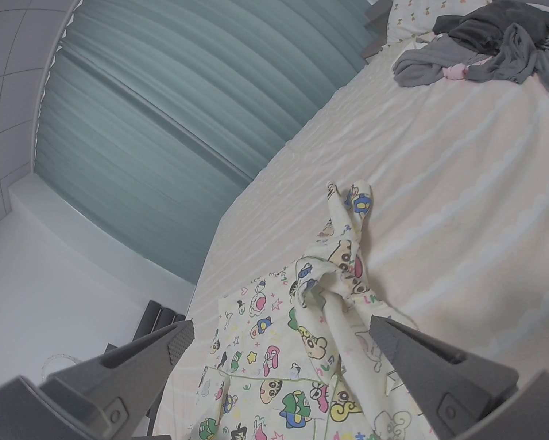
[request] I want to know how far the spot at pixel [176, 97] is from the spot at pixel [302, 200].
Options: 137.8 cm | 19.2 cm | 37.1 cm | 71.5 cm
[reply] 137.8 cm
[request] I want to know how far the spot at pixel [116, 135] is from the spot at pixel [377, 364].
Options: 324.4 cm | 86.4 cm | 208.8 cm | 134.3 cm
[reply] 208.8 cm
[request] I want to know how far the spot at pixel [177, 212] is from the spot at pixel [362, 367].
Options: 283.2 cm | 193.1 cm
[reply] 193.1 cm
